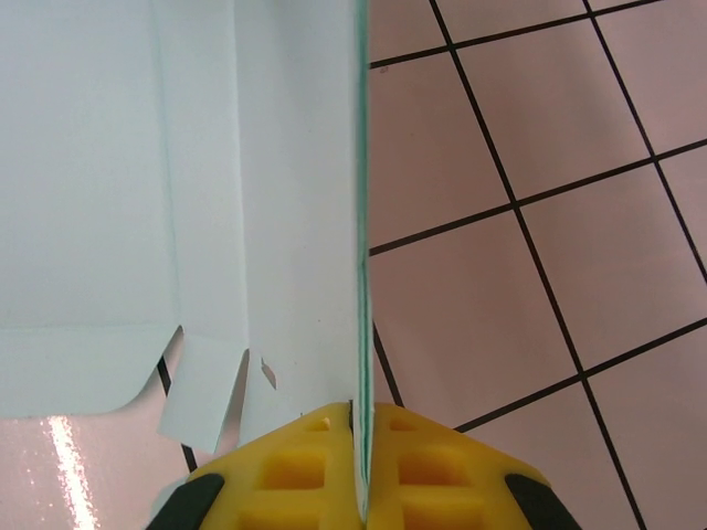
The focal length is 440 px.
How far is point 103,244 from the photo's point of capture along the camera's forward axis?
0.19 metres

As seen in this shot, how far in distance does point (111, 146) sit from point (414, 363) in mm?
172

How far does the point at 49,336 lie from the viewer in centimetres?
19.4

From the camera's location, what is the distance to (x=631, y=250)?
0.25 meters

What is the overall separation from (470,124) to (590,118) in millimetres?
78

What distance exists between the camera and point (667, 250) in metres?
0.25

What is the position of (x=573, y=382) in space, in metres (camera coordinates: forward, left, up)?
(0.232, -0.118, -0.061)

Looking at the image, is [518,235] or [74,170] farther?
[518,235]

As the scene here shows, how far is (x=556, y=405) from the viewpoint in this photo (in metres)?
0.23

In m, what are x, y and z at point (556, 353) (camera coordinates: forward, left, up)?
(0.233, -0.109, -0.045)

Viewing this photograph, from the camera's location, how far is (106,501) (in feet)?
0.62

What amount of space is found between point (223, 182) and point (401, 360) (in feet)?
0.39

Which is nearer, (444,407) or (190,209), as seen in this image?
(190,209)

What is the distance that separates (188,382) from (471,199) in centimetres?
17.0

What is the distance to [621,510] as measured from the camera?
225mm

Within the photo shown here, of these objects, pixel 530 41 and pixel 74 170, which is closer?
pixel 74 170

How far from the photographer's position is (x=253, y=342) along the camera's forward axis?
0.18 meters

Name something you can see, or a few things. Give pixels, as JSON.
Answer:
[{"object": "paper box", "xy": [276, 199]}]
